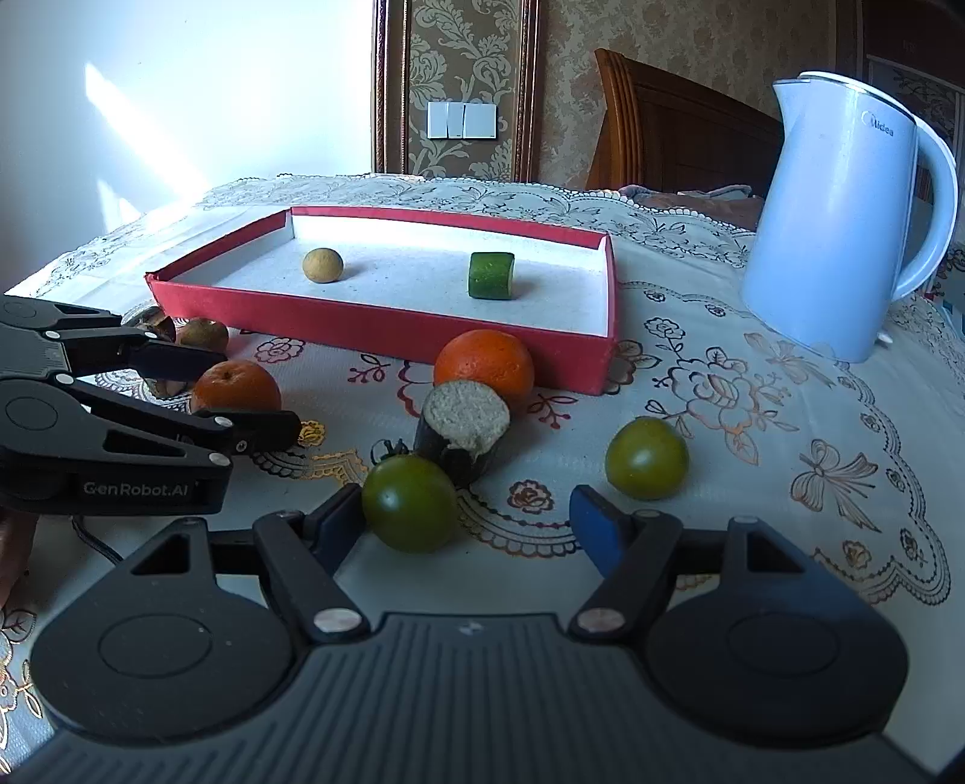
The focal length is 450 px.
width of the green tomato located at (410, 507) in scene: 1.2 in
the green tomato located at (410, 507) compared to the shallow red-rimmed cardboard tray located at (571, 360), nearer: the green tomato
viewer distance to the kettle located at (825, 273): 10.3 in
